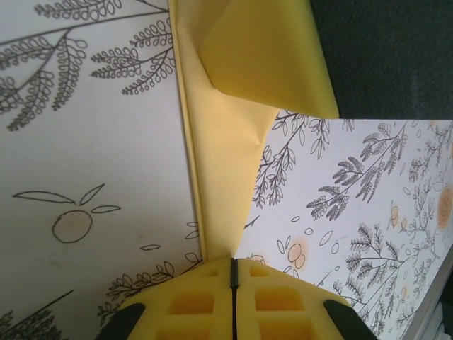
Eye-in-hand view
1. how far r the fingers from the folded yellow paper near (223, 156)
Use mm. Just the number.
39
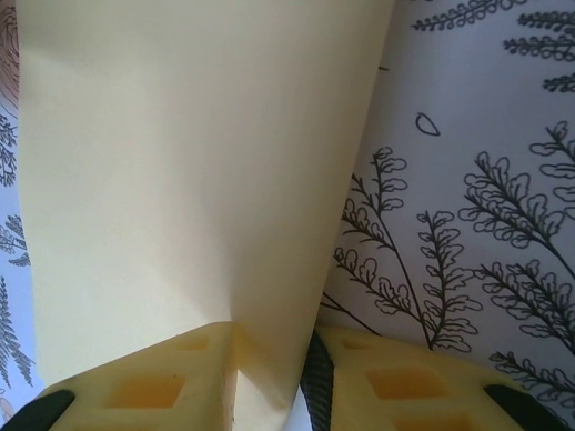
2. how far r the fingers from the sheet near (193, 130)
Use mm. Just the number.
48
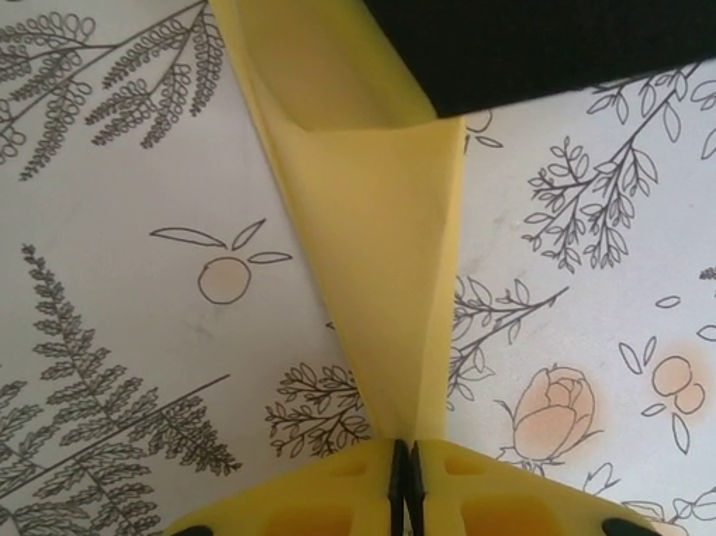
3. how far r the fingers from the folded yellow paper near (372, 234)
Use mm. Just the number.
40
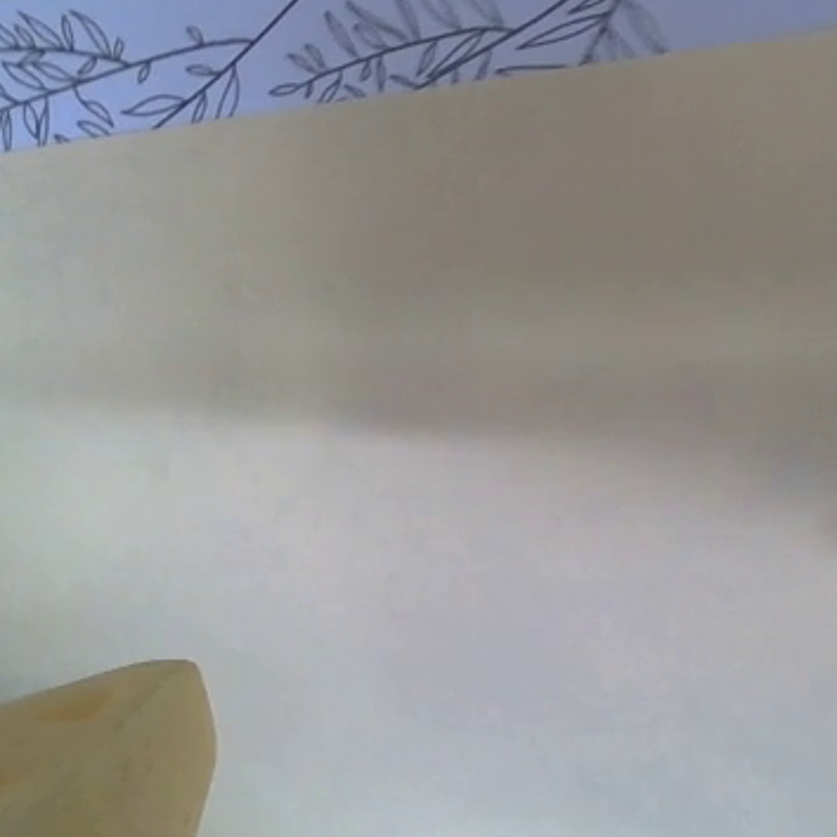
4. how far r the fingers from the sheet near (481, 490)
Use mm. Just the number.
32
